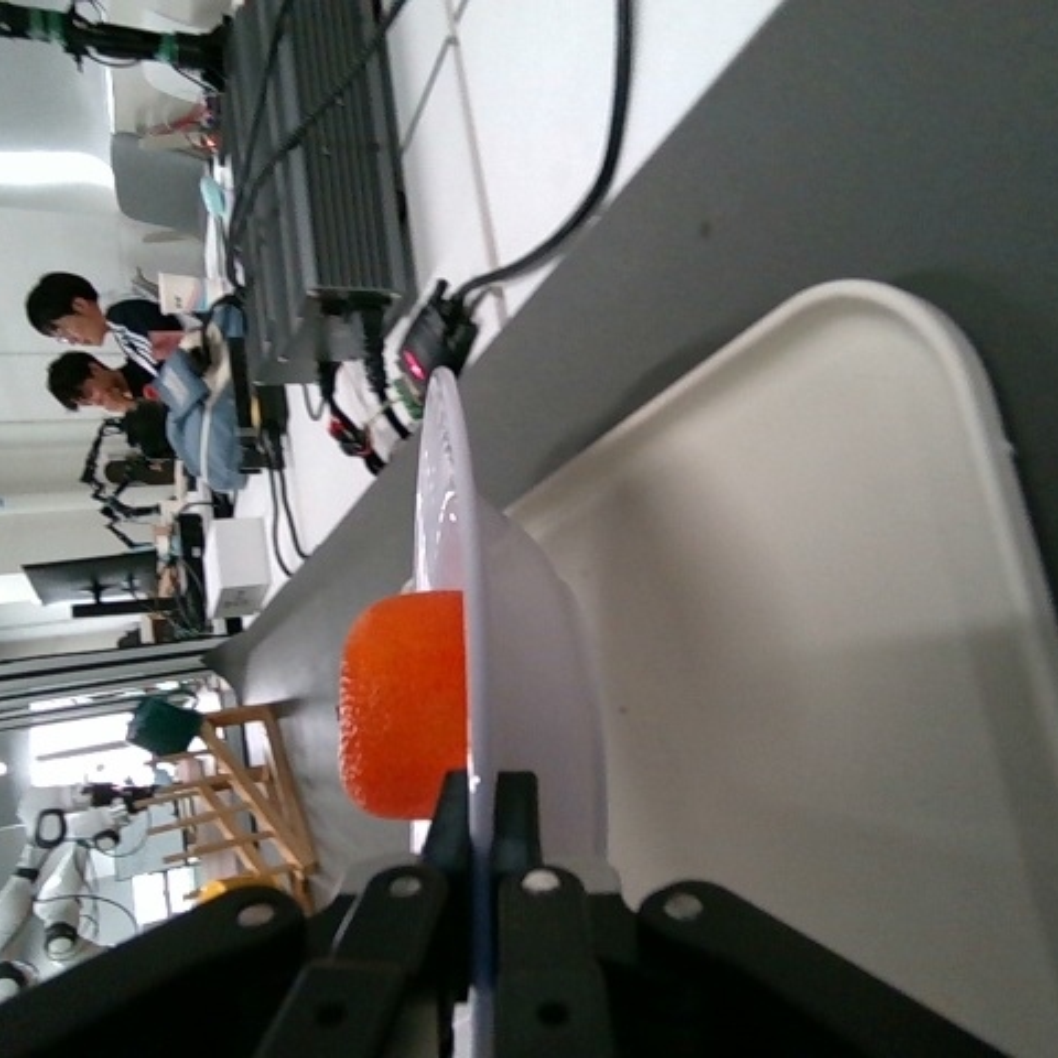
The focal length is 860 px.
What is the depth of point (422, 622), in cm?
22.2
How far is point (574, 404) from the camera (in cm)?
30.3
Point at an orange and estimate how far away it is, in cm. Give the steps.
Pixel: (404, 649)
Edges: (403, 596), (403, 818)
Size in the image = 818 − 596 = 222 px
Physical size ≈ 5.7 cm
Depth = focal length × physical size ÷ size in the image = 860 × 5.7 ÷ 222 = 22.1 cm
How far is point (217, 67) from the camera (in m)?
1.033
